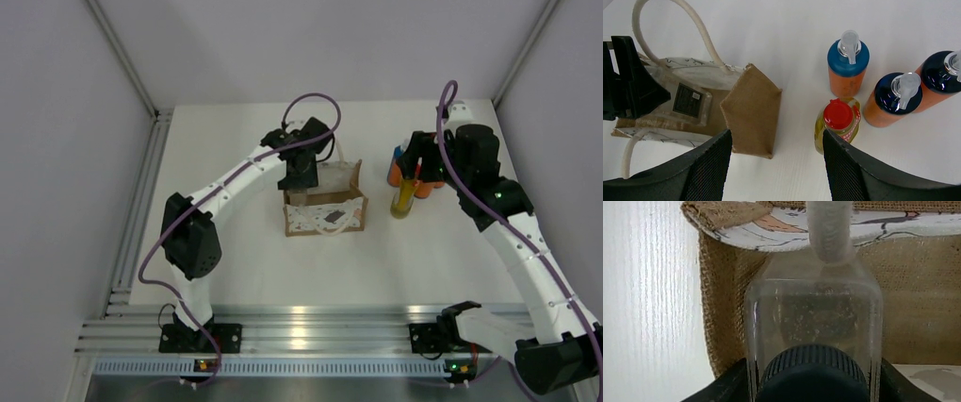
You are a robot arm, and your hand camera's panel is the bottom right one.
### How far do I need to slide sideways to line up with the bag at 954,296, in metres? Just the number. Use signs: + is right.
+0.106

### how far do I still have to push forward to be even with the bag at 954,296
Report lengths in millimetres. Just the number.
108

